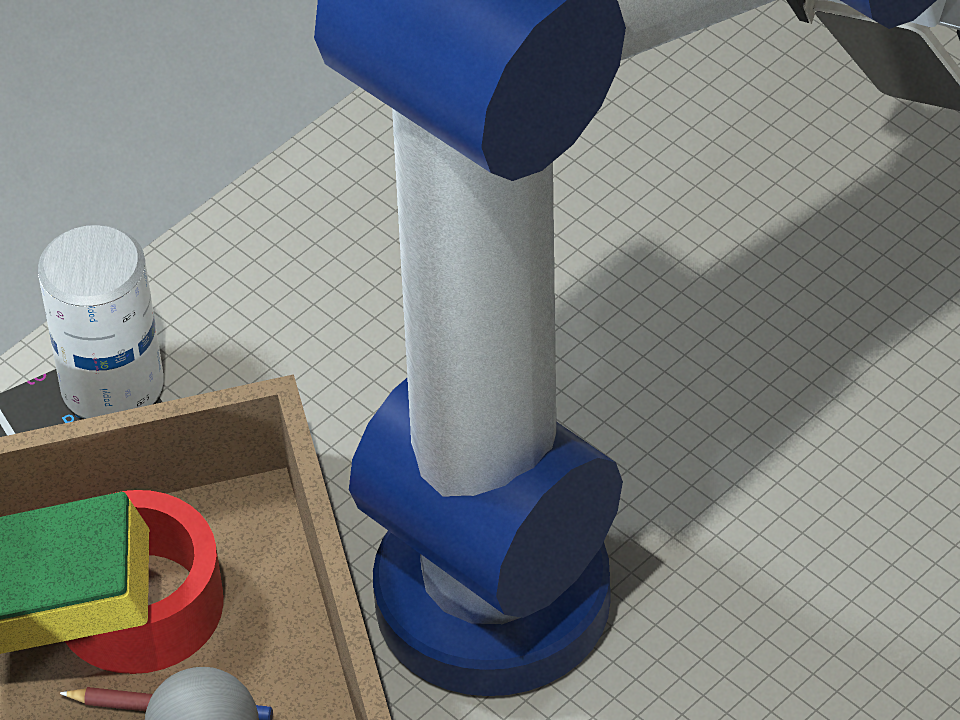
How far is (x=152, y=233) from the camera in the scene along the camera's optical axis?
3813mm

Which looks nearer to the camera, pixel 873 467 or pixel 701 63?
pixel 873 467

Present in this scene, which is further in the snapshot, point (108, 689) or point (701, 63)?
point (701, 63)

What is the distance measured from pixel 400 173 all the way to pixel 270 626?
1.325ft

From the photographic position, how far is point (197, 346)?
2533 millimetres

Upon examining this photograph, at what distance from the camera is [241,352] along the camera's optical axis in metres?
2.528

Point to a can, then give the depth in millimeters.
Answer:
(101, 321), 2414 millimeters

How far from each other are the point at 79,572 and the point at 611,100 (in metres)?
0.569

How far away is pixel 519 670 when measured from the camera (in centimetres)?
232.7

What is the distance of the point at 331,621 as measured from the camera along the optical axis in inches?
93.13

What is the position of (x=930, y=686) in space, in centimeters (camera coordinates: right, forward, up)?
(26.7, 234.0, -19.4)

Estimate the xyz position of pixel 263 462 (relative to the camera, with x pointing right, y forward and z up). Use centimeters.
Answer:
(-13.5, 245.2, -6.4)

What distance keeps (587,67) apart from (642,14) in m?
0.050

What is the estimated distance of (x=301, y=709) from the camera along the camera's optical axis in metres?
2.343

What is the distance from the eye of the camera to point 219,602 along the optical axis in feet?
7.808

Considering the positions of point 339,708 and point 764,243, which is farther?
point 764,243

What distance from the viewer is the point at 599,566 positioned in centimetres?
236.3

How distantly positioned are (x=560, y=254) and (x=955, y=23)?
0.369 metres
